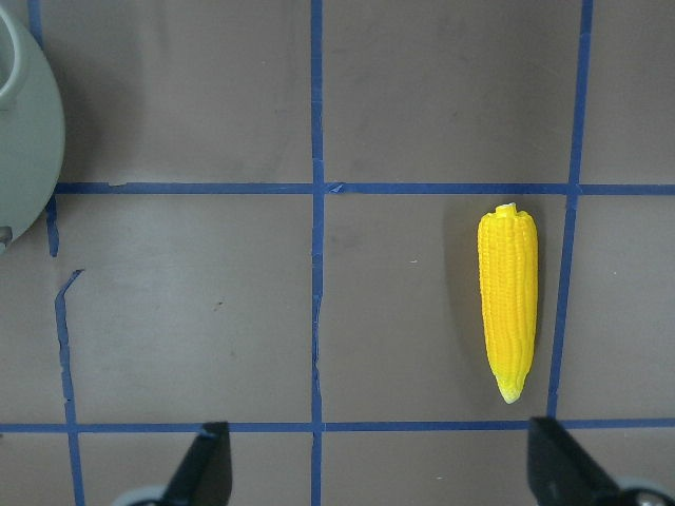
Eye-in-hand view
1. Which way to the corn @ column 507, row 231 from the tool tip, left or right?
Right
2. Q: Based on the wrist camera image, which vertical direction must the end effector shift to point directly at the corn @ column 507, row 231?
Up
3. How far should the end effector advance along its axis to be level with the corn @ column 507, row 231, in centimetres? Write numbers in words.
Twenty-six centimetres
